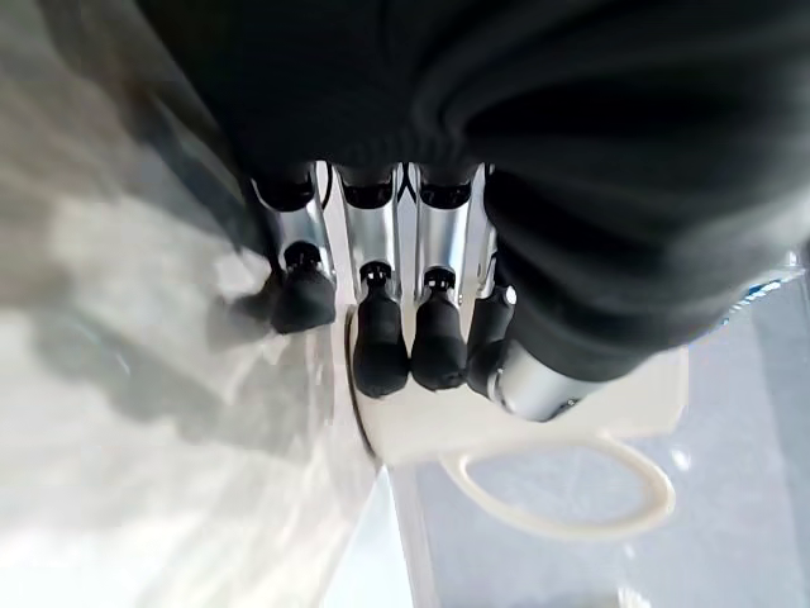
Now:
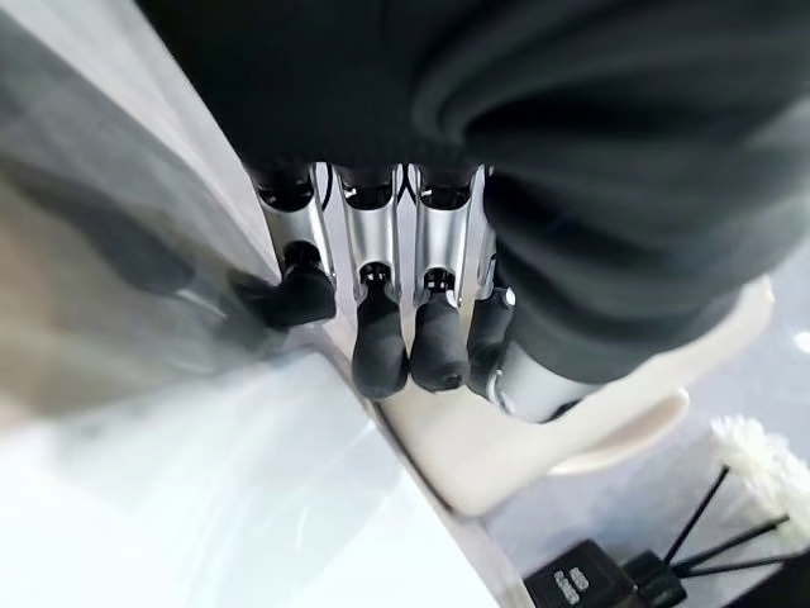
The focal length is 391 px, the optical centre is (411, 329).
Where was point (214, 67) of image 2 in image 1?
on the gripper
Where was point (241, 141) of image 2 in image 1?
on the gripper
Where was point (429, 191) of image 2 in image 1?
on the gripper
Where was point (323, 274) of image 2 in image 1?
on the gripper
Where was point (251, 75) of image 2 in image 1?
on the gripper
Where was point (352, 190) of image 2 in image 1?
on the gripper
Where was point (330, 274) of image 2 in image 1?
on the gripper
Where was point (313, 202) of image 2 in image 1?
on the gripper
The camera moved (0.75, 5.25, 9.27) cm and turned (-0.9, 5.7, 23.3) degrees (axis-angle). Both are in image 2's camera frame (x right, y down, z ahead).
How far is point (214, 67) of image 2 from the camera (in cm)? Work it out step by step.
Same point in image 1: it moves with the camera, so can't triangulate
Depth ≈ 6.1 cm
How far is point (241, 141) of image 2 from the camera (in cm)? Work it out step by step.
Same point in image 1: it moves with the camera, so can't triangulate
Depth ≈ 7.6 cm
